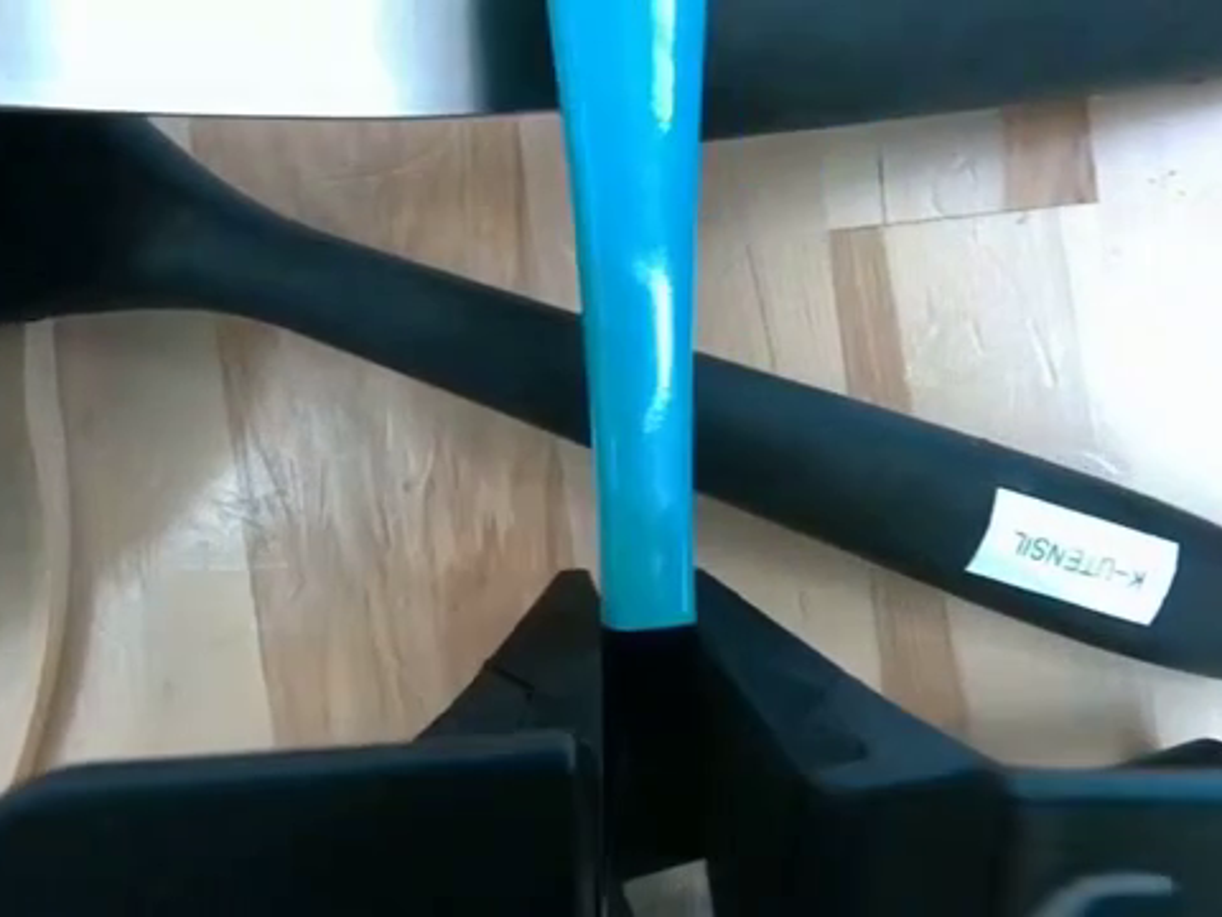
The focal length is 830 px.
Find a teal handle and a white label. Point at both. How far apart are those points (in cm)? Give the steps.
Teal handle: at (627, 306), depth ≈ 7.8 cm
White label: at (1073, 559), depth ≈ 10.7 cm
Gap across the image ≈ 6.6 cm
Depth gap = 10.7 - 7.8 = 2.9 cm
Total distance = √(gap across the image² + depth gap²) = √(6.6² + 2.9²) = 7.2 cm
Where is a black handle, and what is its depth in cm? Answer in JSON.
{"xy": [780, 485], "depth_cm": 10.8}
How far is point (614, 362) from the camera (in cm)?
8.0
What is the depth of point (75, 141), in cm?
9.9
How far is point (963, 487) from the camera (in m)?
0.105
